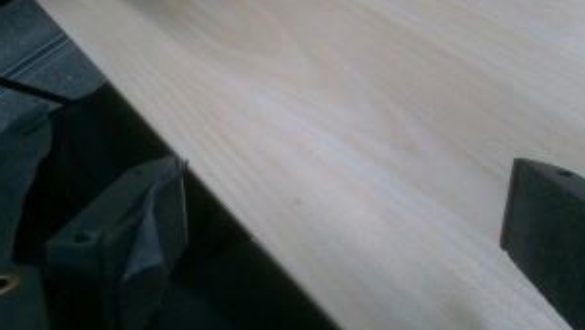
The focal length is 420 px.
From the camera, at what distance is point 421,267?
0.426ft

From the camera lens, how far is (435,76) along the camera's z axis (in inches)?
6.56

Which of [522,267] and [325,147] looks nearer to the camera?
[522,267]

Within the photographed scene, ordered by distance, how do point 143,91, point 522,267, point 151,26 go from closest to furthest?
point 522,267 → point 143,91 → point 151,26

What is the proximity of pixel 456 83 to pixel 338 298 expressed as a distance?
0.10m

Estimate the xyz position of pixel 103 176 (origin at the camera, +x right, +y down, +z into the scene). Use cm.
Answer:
(-12.0, 0.7, 26.9)

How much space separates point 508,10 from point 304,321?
0.602 ft

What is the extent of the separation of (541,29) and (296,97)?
106 millimetres

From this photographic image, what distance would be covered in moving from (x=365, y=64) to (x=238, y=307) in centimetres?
15.1

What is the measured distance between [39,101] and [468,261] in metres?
1.24

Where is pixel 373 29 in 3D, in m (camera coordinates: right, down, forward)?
(0.036, -0.061, 0.185)

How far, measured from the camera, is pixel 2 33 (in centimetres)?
128.1

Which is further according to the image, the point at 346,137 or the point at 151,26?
the point at 151,26

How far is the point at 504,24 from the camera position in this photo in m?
0.17

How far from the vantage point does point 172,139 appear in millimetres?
172

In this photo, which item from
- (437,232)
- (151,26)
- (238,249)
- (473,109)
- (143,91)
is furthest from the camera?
(238,249)

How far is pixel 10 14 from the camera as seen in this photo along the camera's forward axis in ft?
4.36

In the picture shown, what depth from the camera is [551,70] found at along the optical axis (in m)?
0.16

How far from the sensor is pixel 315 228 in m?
0.14

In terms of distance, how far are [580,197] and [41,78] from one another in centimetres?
133.8

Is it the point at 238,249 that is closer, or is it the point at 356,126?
the point at 356,126

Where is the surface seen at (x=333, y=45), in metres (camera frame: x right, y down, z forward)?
(0.018, -0.053, 0.184)

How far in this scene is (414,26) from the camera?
182mm
